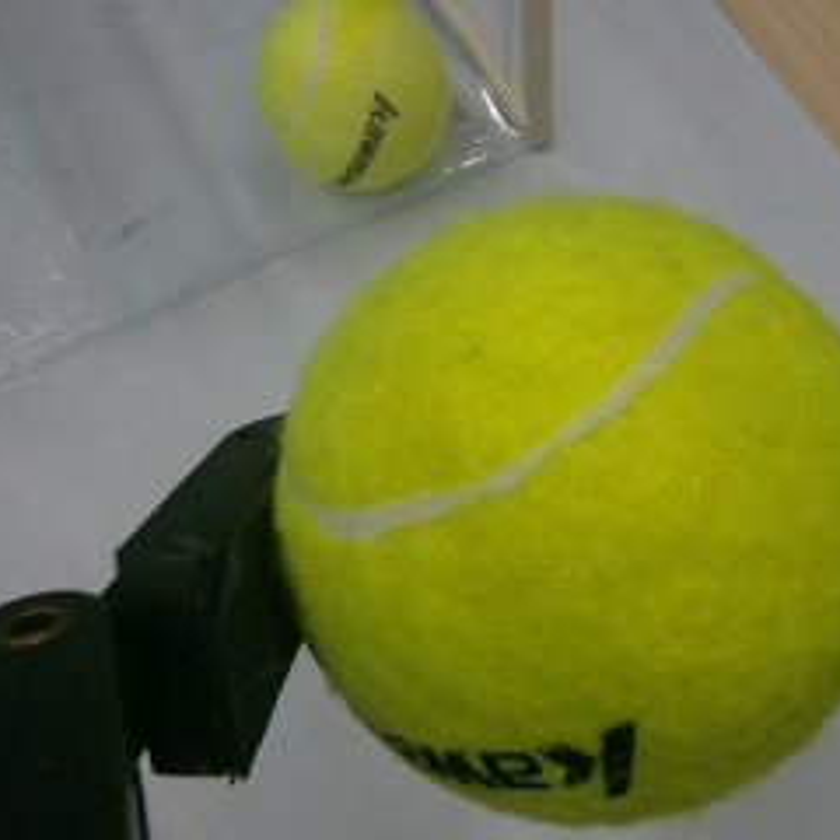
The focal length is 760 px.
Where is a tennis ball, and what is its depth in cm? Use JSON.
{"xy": [589, 488], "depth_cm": 6.0}
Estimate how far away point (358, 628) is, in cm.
6.8
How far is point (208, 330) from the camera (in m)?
0.269
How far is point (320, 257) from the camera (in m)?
0.280
